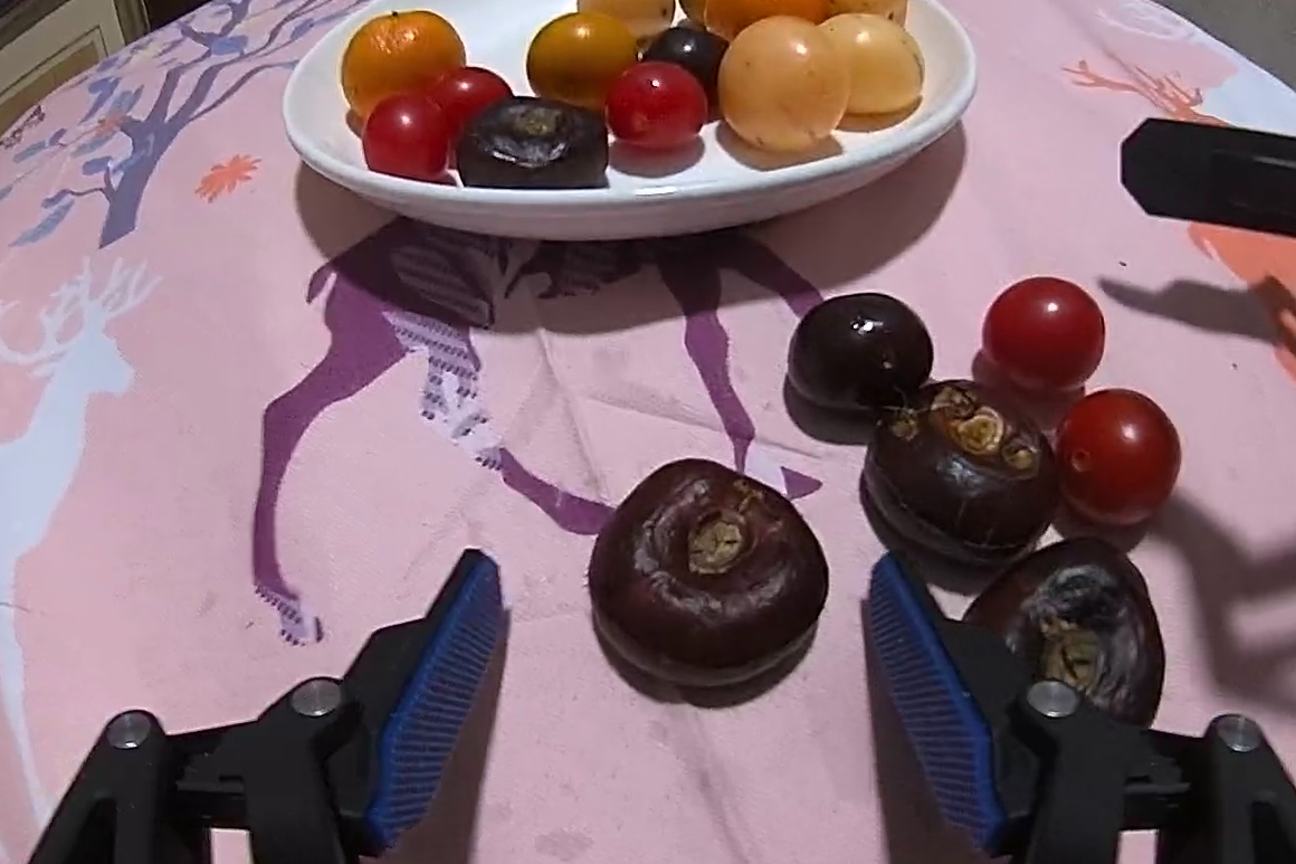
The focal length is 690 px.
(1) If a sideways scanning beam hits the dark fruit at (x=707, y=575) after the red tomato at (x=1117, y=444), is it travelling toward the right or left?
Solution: left
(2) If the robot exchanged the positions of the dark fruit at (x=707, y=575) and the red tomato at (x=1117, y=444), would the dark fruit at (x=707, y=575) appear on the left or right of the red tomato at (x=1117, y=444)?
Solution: right
